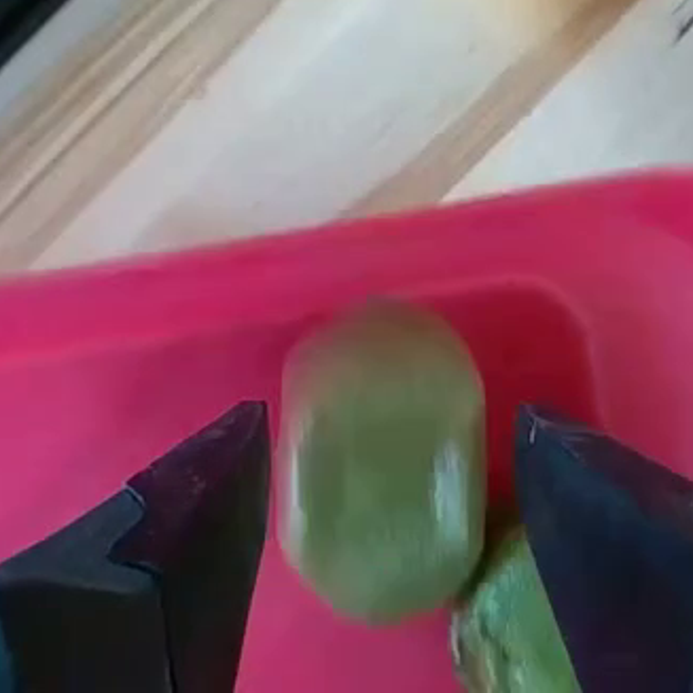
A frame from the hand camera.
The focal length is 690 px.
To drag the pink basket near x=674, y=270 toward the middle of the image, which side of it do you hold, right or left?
left
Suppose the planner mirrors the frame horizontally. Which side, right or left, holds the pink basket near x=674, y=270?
left
